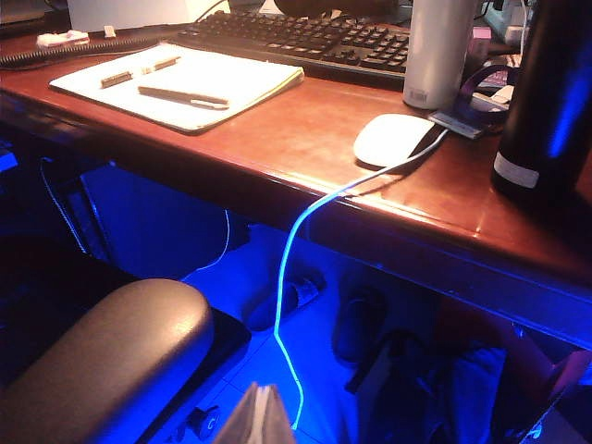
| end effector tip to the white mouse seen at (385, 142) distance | 35.9 cm |
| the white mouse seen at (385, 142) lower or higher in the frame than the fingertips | higher |
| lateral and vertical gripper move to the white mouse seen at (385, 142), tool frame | right 8.7 cm / down 5.4 cm |
